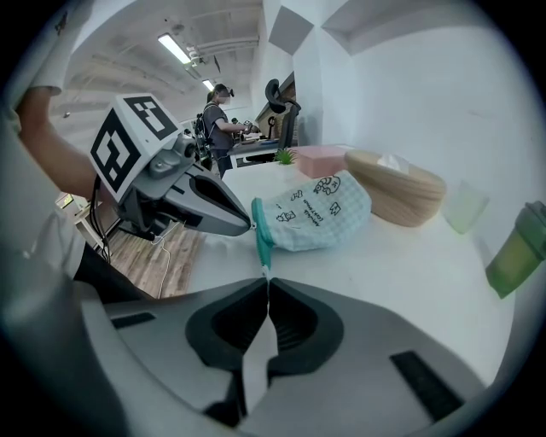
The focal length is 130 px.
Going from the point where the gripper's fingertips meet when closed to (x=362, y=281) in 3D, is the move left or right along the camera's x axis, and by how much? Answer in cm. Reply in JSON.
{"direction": "right", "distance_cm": 10.7}

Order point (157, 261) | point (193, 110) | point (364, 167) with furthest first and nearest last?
point (193, 110), point (157, 261), point (364, 167)

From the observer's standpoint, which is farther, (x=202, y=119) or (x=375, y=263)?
(x=202, y=119)

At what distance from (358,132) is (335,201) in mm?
657

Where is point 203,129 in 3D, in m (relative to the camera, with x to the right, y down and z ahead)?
(-0.874, -1.068, 1.312)

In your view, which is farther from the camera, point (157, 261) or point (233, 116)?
point (233, 116)

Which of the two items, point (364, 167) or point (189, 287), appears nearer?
point (189, 287)

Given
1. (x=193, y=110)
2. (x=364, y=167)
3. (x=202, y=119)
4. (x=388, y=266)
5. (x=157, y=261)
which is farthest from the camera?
(x=193, y=110)

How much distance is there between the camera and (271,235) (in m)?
0.16

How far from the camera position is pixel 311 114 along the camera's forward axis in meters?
0.64

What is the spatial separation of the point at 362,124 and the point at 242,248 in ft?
2.54

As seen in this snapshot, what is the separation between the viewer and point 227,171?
1.689ft

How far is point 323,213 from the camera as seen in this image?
183 millimetres

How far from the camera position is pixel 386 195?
174mm

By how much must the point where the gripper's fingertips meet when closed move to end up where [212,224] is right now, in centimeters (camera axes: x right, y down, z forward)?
(-6.2, -4.2, 2.9)

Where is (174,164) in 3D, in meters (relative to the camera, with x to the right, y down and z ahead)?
(-0.108, -0.055, 0.114)

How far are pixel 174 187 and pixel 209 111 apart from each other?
5.544 ft

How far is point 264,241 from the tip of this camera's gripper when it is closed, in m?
0.06

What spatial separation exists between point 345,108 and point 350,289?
814mm

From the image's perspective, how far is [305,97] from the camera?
630 mm

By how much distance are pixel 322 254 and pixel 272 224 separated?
0.261 ft

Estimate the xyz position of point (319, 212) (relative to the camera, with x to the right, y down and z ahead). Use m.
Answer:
(0.069, -0.003, 0.187)

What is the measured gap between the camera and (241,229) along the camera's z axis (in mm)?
155

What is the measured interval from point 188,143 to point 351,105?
2.663 feet

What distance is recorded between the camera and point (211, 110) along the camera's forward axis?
1153mm

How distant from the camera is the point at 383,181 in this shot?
170 millimetres

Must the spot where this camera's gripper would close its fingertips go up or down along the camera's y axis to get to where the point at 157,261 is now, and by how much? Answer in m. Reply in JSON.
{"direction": "down", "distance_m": 0.438}
